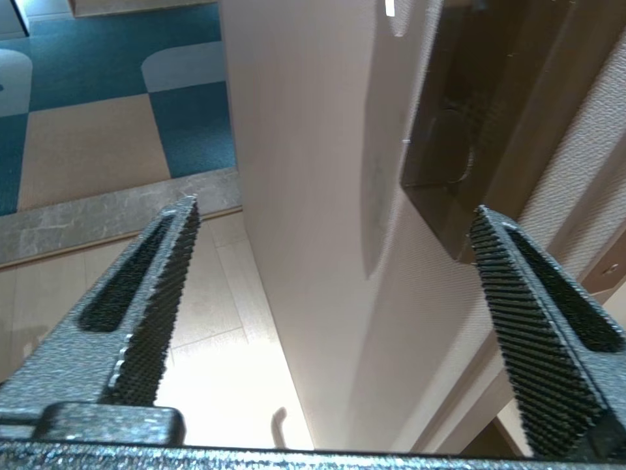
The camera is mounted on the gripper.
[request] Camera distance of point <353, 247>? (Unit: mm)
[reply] The depth is 408mm.
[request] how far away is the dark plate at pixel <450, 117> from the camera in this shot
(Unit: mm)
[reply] 201mm or so.
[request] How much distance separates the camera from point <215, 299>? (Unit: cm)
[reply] Depth: 122.3cm.
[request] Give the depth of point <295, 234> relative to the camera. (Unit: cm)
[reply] It's 65.4cm away.
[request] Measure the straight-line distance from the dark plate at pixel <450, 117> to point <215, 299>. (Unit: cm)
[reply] Straight line: 110.8cm.
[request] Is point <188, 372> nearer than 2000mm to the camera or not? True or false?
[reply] true
